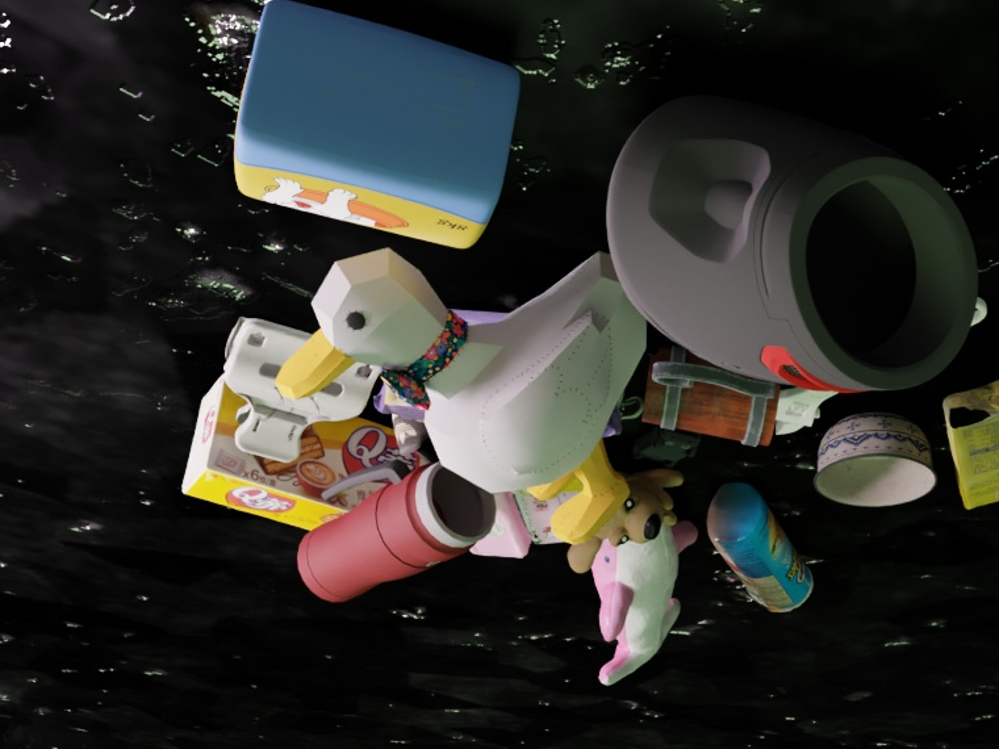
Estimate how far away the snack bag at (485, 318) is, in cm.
101.4
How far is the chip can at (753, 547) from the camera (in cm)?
137.3
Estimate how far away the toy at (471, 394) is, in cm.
87.4
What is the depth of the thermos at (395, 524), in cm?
108.6
